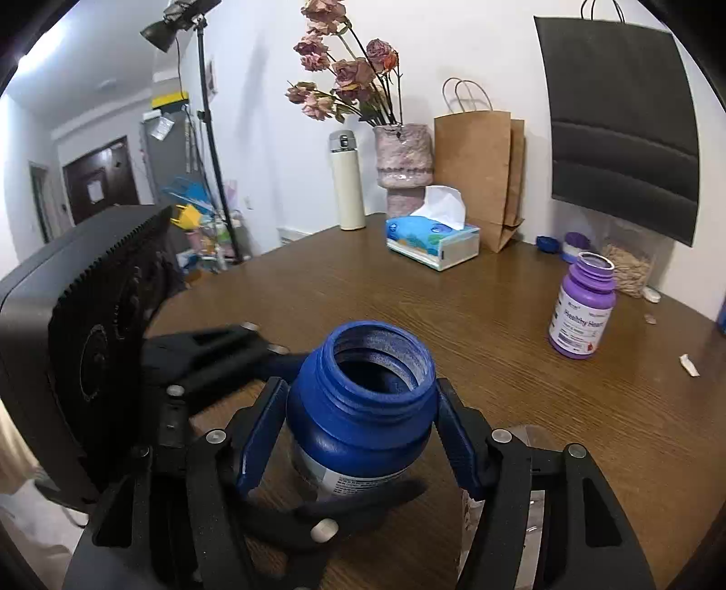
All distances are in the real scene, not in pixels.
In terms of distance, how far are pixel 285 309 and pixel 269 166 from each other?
1.109 meters

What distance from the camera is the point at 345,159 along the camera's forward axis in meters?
0.546

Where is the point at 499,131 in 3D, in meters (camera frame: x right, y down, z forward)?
(0.245, -0.308, 0.372)

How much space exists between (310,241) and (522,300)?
45.3 cm

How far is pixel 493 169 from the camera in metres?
0.410

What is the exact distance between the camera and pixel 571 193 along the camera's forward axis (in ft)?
0.980

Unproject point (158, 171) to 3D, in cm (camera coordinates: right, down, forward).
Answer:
(-184.8, -125.1, 184.2)

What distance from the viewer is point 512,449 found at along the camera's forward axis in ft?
0.219

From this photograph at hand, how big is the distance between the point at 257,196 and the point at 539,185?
1.410 meters

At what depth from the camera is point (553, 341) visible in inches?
9.45

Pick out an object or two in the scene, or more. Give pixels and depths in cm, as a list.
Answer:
- tissue box [433, 240]: 39.5 cm
- purple jar [582, 309]: 19.8 cm
- blue open-mouthed jar [360, 403]: 8.7 cm
- brown table [453, 309]: 32.6 cm

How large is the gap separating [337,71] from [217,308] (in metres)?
0.489

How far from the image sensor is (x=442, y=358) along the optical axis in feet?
0.849

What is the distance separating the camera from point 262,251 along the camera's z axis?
5.467ft

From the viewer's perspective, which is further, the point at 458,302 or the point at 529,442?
the point at 458,302

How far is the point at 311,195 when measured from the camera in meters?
1.034

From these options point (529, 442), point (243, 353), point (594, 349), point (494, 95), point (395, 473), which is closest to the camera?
point (395, 473)

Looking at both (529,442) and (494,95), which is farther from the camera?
(494,95)
